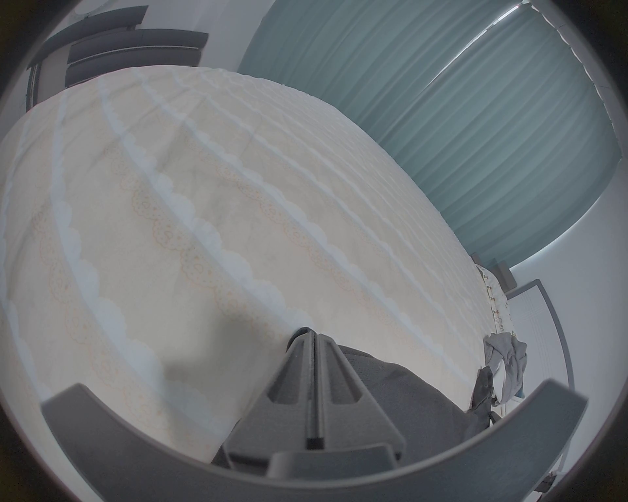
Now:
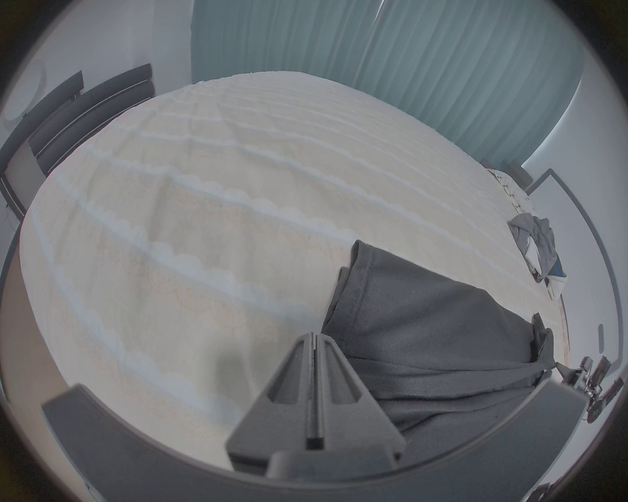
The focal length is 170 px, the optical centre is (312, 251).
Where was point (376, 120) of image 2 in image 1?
[387, 188]
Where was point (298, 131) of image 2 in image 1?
[268, 173]
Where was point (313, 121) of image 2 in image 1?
[304, 164]
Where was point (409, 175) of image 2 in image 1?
[398, 288]
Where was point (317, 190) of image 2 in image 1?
[215, 315]
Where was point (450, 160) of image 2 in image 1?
[448, 256]
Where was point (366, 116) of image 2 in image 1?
[376, 180]
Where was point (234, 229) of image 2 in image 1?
[66, 344]
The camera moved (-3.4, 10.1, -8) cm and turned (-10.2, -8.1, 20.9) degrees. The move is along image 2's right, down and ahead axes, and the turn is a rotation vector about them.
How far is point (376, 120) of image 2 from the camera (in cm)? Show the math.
Same point in image 1: (387, 188)
Lens distortion: too large to triangulate
Depth ≈ 40.9 cm
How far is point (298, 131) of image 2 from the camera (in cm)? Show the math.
Same point in image 1: (268, 173)
Lens distortion: too large to triangulate
Depth ≈ 24.2 cm
